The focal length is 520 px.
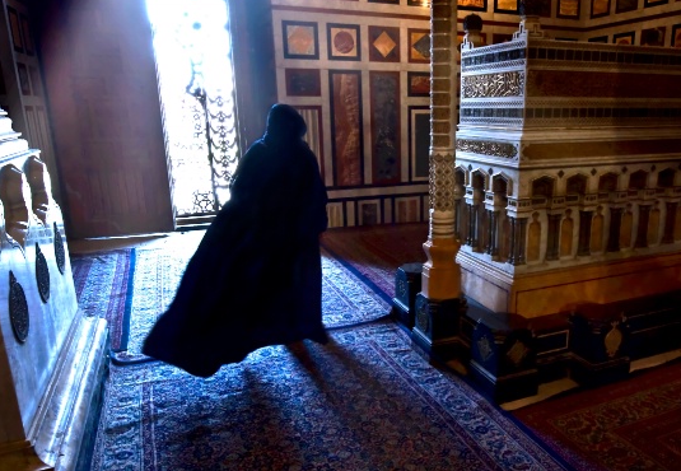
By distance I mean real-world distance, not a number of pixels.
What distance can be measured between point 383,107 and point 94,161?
3.44 meters

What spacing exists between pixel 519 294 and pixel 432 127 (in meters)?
1.16

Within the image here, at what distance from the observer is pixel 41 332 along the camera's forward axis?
224 centimetres

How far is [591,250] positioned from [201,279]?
2399mm

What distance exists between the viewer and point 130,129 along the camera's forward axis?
6126mm

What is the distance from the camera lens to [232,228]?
2.95 m

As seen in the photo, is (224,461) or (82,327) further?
(82,327)

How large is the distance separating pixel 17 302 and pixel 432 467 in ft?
5.69

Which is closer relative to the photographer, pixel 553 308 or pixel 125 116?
pixel 553 308

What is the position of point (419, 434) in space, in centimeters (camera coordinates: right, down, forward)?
(38, 93, 240)

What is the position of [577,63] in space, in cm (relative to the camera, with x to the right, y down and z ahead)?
(139, -101, 291)

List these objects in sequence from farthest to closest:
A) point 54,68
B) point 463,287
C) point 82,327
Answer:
1. point 54,68
2. point 463,287
3. point 82,327

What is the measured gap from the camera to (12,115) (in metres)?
5.13

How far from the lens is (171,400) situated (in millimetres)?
2822

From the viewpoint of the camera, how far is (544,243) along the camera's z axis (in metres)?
3.05

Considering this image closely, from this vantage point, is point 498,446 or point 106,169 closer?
point 498,446

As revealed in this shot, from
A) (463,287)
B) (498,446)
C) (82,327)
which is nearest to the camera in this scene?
(498,446)

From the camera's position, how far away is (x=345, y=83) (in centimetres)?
630

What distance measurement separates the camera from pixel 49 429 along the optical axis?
200cm

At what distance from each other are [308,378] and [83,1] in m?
4.94

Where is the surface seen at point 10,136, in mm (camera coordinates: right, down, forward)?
(-1497, -452, 2501)

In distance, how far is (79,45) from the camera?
5.80 metres

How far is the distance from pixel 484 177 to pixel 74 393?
2.51 metres
